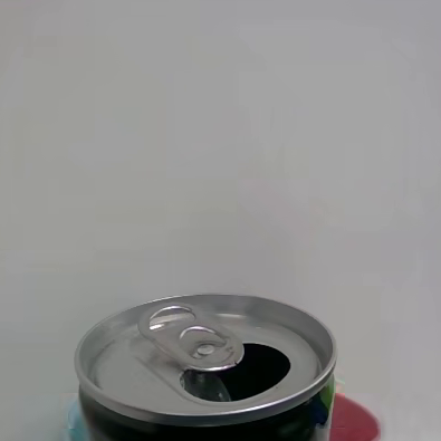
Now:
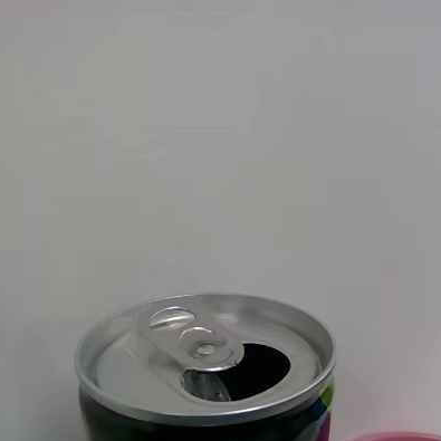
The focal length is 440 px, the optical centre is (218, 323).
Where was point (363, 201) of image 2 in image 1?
[254, 234]
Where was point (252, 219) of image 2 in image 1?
[198, 234]
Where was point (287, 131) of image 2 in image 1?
[215, 199]
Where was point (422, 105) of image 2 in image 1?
[285, 194]
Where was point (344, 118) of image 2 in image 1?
[242, 196]
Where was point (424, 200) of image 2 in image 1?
[293, 240]
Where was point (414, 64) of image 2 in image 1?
[278, 177]
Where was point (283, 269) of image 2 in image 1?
[212, 259]
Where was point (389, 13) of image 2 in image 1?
[262, 156]
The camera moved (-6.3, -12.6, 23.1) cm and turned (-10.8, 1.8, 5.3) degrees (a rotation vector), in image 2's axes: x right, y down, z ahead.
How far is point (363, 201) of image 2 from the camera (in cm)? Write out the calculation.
Match in image 1: (254, 234)
Lens distortion: small
Corrected for the turn = (254, 234) rotated by (10.8, -1.8, -5.3) degrees = (229, 141)
Shift in x = 229 - 363 = -134 px
Pixels from centre = 229 - 218 = 11 px
Depth = (focal length · move right - pixels from centre · move ahead) / shift = (440 · (-6.3) - 11 · 23.1) / (-134) = (-2772 - 254.1) / (-134) = -3026.1 / (-134) = 22.6 cm
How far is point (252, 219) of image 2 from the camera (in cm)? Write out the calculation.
Match in image 1: (198, 234)
Lens distortion: small
Corrected for the turn = (198, 234) rotated by (10.8, -1.8, -5.3) degrees = (170, 146)
Shift in x = 170 - 252 = -82 px
Pixels from centre = 170 - 218 = -48 px
Depth = (focal length · move right - pixels from centre · move ahead) / shift = (440 · (-6.3) - (-48) · 23.1) / (-82) = (-2772 - (-1108.8)) / (-82) = -1663.2 / (-82) = 20.3 cm
